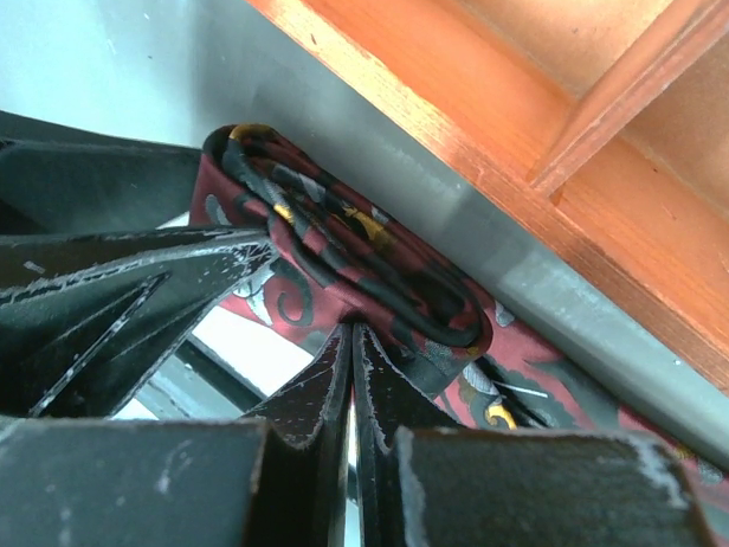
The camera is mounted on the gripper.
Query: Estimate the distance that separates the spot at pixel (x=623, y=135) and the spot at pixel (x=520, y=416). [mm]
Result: 103 millimeters
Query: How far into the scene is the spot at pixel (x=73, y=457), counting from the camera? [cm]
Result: 3.2 centimeters
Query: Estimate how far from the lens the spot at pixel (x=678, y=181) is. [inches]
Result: 3.9 inches
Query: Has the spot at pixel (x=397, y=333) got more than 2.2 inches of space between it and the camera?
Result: yes
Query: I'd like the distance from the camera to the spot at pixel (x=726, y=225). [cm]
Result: 9.7 centimeters
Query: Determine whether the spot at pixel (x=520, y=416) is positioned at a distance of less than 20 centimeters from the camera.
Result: yes
